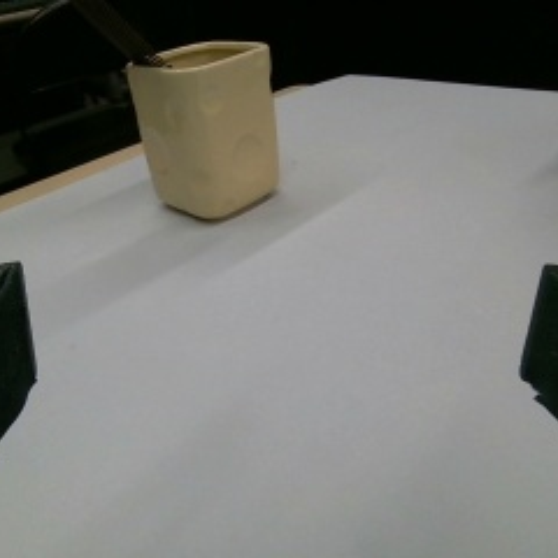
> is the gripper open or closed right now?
open
> camera to the cup at (205, 126) distance pls
Spell it out.
thirteen inches
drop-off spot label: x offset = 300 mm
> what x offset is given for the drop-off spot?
300 mm
> Looking at the cup at (205, 126), how wide is it? Spell it out.
four inches
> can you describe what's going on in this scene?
a cream-coloured cup with rounded corners and round dimples stands near the edge of a pale, mostly empty surface. the background is dark, with a thin dark object visible by the cup's rim. two dark gripper fingers show at the left and right edges of the view.
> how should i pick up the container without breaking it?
grip its sides gently, keep it upright
